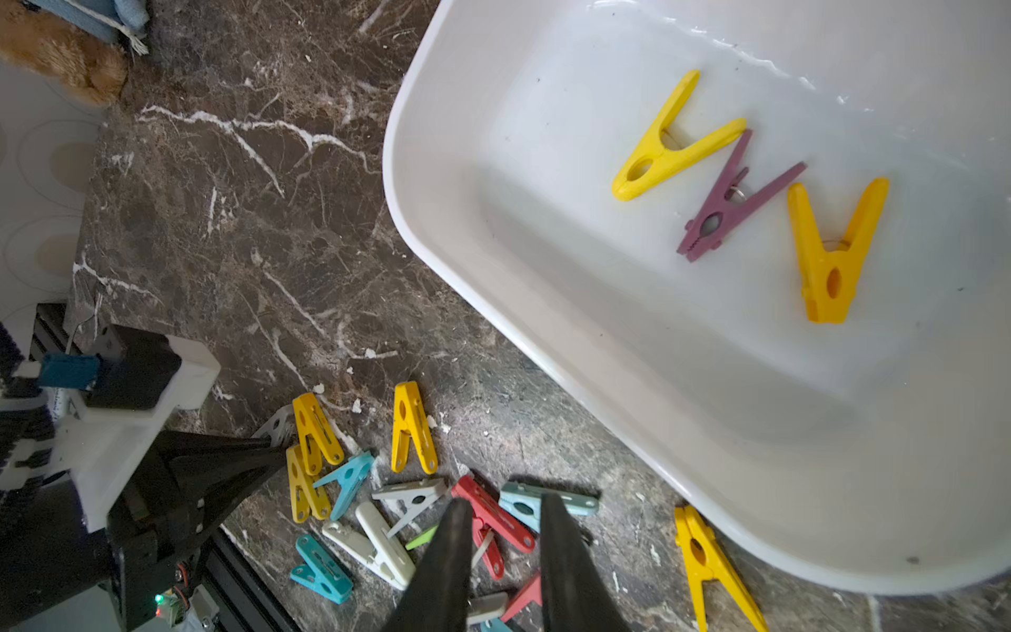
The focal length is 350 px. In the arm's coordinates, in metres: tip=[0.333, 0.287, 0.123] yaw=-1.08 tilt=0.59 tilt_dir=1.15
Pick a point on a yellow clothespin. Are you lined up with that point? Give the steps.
Yellow clothespin: at (830, 270)
Where the gripper would land: (581, 411)
Offset right in the image ≈ 0.102 m
Offset up in the image ≈ 0.068 m
Image right, in the arm's axes = (cos(yaw), sin(yaw)) = (cos(-1.08), sin(-1.08)) = (0.471, -0.882)
Image up, in the arm's axes = (-sin(yaw), cos(yaw)) = (0.882, 0.471)
Move = offset right × image right + offset up × image up = 0.102 × (0.471, -0.882) + 0.068 × (0.882, 0.471) = (0.108, -0.058) m
Target = tip + move = (0.333, 0.287) + (0.108, -0.058) = (0.441, 0.229) m
Length of the move = √(0.108² + (-0.058)²) = 0.123 m
Lined up (within 0.02 m)? 0.123 ≥ 0.02, so no
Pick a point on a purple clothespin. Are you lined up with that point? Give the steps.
Purple clothespin: at (721, 214)
Where the gripper would land: (581, 411)
Offset right in the image ≈ 0.064 m
Offset up in the image ≈ 0.093 m
Image right, in the arm's axes = (cos(yaw), sin(yaw)) = (cos(-1.08), sin(-1.08)) = (0.471, -0.882)
Image up, in the arm's axes = (-sin(yaw), cos(yaw)) = (0.882, 0.471)
Move = offset right × image right + offset up × image up = 0.064 × (0.471, -0.882) + 0.093 × (0.882, 0.471) = (0.112, -0.013) m
Target = tip + move = (0.333, 0.287) + (0.112, -0.013) = (0.445, 0.274) m
Length of the move = √(0.112² + (-0.013)²) = 0.113 m
Lined up (within 0.02 m)? 0.113 ≥ 0.02, so no
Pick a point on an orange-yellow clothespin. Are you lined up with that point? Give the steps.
Orange-yellow clothespin: at (707, 564)
Where the gripper would land: (581, 411)
Offset right in the image ≈ 0.061 m
Offset up in the image ≈ -0.058 m
Image right, in the arm's axes = (cos(yaw), sin(yaw)) = (cos(-1.08), sin(-1.08)) = (0.471, -0.882)
Image up, in the arm's axes = (-sin(yaw), cos(yaw)) = (0.882, 0.471)
Move = offset right × image right + offset up × image up = 0.061 × (0.471, -0.882) + (-0.058) × (0.882, 0.471) = (-0.022, -0.081) m
Target = tip + move = (0.333, 0.287) + (-0.022, -0.081) = (0.311, 0.206) m
Length of the move = √((-0.022)² + (-0.081)²) = 0.084 m
Lined up (within 0.02 m)? 0.084 ≥ 0.02, so no
